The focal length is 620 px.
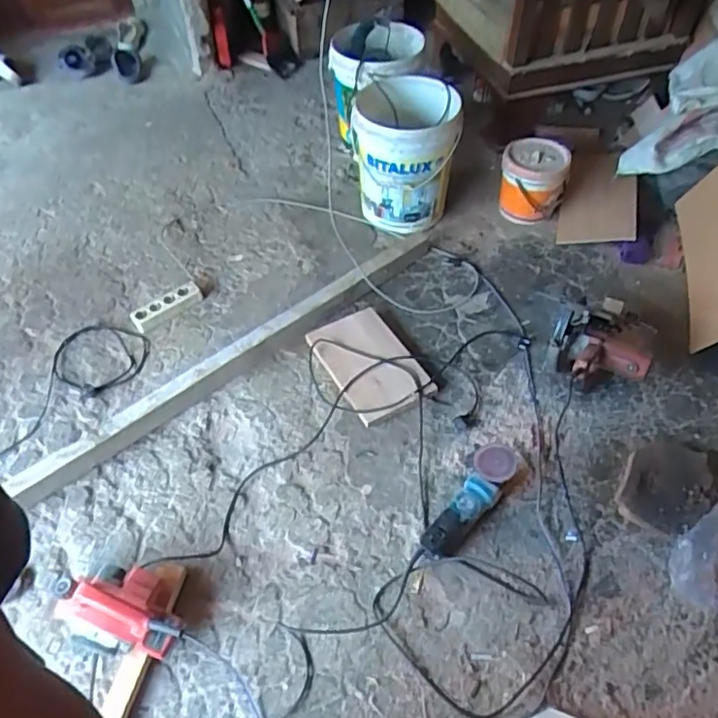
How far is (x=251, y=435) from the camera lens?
4.907 feet

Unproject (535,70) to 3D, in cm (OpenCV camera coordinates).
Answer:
(56.9, -93.3, 199.3)

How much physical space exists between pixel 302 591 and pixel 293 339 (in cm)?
63.4

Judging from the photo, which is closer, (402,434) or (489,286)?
(402,434)

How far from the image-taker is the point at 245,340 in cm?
159.1

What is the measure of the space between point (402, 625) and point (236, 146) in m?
1.656

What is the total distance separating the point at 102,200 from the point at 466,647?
170.0 cm

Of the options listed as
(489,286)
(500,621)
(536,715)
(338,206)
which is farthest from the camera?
(338,206)

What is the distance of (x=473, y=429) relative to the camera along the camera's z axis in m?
1.481

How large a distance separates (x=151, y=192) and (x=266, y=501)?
3.718 feet

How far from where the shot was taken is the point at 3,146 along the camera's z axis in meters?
2.159

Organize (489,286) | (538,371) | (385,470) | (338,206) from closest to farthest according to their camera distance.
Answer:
(385,470) → (538,371) → (489,286) → (338,206)

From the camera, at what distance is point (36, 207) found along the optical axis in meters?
1.997

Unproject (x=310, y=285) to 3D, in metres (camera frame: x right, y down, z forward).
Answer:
(-0.144, -0.215, 1.808)

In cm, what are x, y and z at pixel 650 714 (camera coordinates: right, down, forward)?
(52.2, 63.7, 110.4)

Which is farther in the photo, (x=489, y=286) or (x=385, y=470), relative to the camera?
(x=489, y=286)

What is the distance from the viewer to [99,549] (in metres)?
1.314

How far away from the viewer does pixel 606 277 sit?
1.833 metres

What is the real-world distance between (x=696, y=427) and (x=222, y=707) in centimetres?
121.4

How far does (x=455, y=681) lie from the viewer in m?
1.145

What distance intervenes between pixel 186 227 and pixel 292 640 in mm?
1273

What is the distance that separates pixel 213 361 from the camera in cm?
155.5

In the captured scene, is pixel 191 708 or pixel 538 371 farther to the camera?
pixel 538 371
